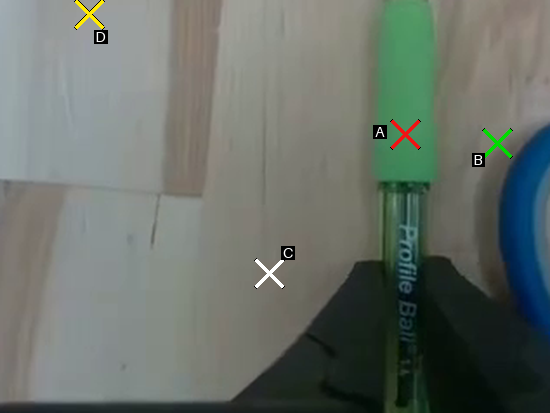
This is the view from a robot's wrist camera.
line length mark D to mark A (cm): 5.9
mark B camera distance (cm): 9.1
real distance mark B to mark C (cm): 4.5
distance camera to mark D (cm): 10.2
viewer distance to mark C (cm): 10.0
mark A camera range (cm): 8.6
